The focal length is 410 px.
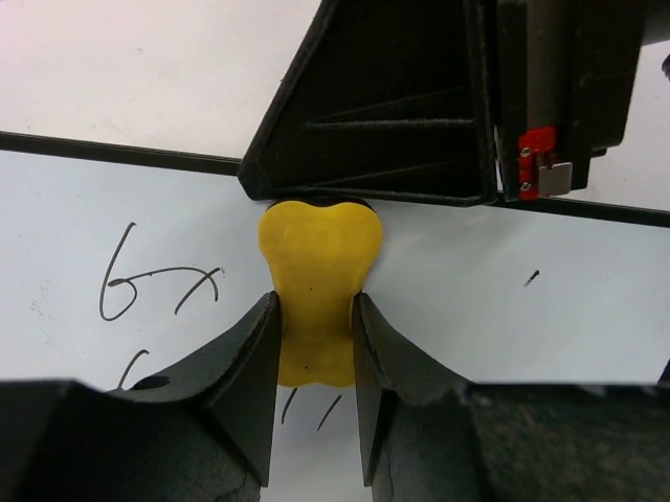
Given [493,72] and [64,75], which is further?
[64,75]

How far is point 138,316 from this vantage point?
0.158 metres

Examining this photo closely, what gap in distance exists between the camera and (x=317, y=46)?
0.330 ft

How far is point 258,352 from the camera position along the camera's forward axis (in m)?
0.098

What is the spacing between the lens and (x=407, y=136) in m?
0.113

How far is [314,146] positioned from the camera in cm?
12.4

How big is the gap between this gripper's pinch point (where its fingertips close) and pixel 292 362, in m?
0.025

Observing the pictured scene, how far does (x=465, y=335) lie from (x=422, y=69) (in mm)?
109

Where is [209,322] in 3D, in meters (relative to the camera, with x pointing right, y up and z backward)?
(-0.048, -0.026, -0.161)

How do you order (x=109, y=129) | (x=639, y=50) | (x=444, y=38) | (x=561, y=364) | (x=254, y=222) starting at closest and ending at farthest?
(x=639, y=50), (x=444, y=38), (x=254, y=222), (x=561, y=364), (x=109, y=129)

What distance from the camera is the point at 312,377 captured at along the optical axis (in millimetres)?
156

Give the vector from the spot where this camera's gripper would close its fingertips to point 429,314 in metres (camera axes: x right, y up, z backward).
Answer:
(0.044, -0.006, -0.015)

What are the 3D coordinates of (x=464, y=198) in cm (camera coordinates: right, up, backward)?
(3.6, 1.6, -11.4)

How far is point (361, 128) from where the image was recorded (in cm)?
11.5

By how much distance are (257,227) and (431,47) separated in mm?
81

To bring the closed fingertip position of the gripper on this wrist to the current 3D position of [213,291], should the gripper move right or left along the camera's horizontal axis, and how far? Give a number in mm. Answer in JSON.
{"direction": "left", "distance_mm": 40}

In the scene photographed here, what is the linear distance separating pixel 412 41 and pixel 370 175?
0.131 feet

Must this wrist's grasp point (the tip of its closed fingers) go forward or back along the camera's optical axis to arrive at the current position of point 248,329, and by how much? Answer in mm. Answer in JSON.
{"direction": "back", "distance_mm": 44}

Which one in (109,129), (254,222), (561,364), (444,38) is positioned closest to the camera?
(444,38)

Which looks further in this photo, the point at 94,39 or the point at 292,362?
the point at 94,39

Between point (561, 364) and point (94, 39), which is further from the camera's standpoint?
point (94, 39)

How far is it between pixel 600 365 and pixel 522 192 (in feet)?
0.398

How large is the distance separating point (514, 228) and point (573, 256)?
0.028 meters

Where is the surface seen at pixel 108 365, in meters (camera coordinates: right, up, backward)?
(-0.091, -0.045, -0.166)

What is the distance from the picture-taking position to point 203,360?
87 mm

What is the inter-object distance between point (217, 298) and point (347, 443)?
9.2 cm

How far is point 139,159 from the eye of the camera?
0.136 meters
